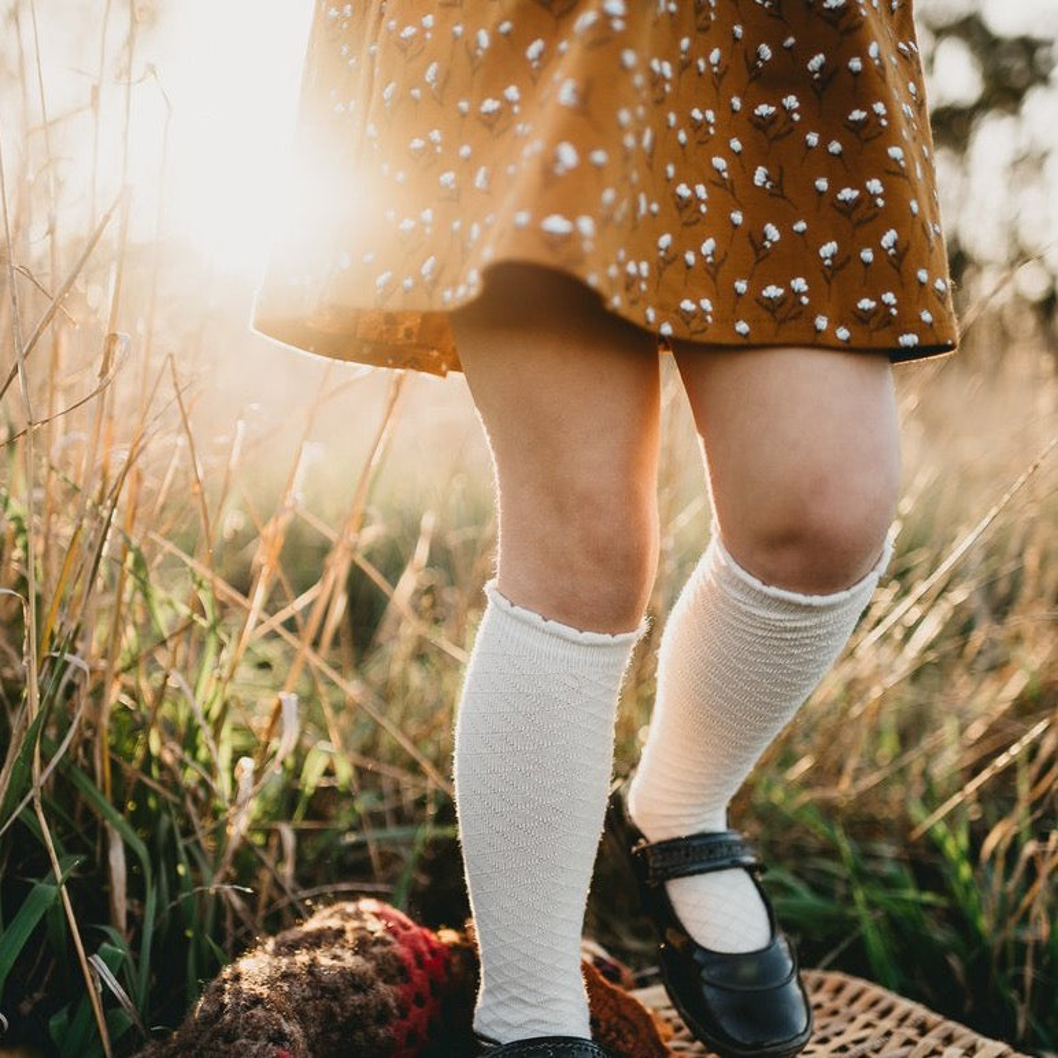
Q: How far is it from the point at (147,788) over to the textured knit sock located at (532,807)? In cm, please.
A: Roughly 32.0 centimetres in a straight line.
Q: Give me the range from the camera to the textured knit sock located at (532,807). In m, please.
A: Its depth is about 0.823 metres.
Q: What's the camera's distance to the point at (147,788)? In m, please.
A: The point at (147,788) sits about 1.014 metres away.
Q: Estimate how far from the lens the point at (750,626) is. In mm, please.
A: Estimated at 848 millimetres.
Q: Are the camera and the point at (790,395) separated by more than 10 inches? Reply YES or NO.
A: YES
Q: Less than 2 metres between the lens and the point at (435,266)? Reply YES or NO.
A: YES
